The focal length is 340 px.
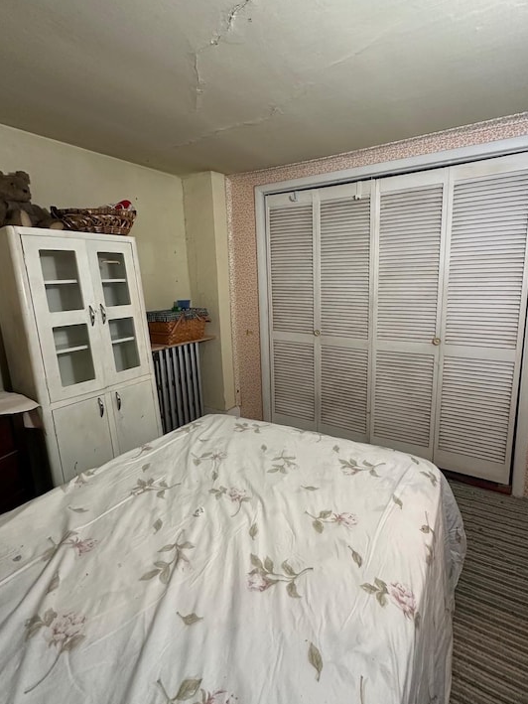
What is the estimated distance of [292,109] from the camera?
5.41ft

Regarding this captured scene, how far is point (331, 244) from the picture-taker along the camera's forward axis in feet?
8.25

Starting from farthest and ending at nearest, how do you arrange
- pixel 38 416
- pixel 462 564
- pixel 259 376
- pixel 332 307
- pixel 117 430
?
1. pixel 259 376
2. pixel 332 307
3. pixel 117 430
4. pixel 38 416
5. pixel 462 564

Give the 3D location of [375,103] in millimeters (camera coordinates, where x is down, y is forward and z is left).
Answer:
(-1251, 1593, -565)

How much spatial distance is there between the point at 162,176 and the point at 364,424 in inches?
102

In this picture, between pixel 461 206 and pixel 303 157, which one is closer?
pixel 461 206

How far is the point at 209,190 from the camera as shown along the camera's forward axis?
2.74m

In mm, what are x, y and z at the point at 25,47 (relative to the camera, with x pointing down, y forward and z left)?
(-1099, 1204, 851)

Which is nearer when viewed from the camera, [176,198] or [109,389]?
[109,389]

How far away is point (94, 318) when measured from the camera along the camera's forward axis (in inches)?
80.0

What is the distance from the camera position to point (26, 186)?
6.02ft

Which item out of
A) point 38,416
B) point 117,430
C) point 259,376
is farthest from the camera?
point 259,376

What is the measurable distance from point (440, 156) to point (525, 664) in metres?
2.48

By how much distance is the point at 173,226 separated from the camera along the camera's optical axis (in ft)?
9.47

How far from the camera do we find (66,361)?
2104 mm

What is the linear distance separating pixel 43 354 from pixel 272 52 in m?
1.75

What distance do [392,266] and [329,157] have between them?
0.93m

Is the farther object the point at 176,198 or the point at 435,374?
the point at 176,198

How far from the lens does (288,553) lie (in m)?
0.99

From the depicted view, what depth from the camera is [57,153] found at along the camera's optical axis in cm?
211

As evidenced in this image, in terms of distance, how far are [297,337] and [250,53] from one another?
76.2 inches

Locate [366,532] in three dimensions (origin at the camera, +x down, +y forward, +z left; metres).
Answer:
(0.54, 1.04, -0.31)

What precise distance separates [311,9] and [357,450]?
1635 millimetres
